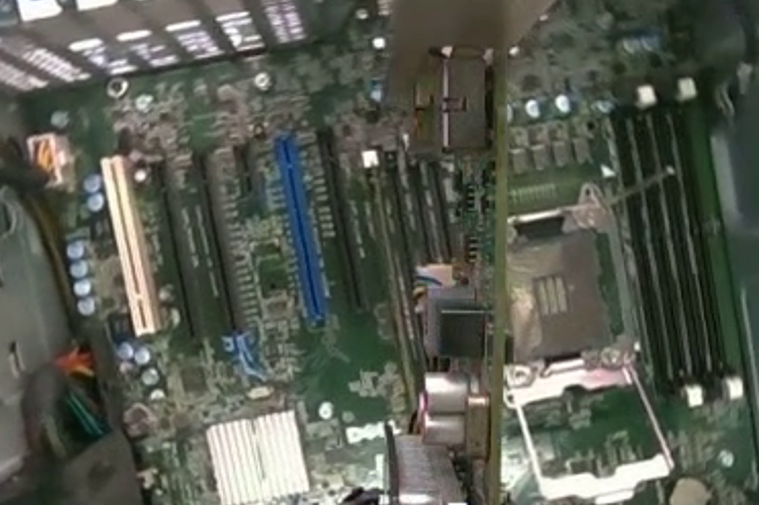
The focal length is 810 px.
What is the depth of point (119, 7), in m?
0.291
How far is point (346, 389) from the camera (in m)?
0.400
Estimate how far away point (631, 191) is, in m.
0.398
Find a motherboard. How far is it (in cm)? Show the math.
Position in the image: (262, 244)
Edge pixels: (93, 343), (721, 243)
Size in pixels = √((721 − 93)² + (343 − 243)²) = 636 px
Physical size ≈ 31.1 cm
Distance from the camera = focal length × physical size / size in pixels = 810 × 31.1 / 636 = 39.6 cm
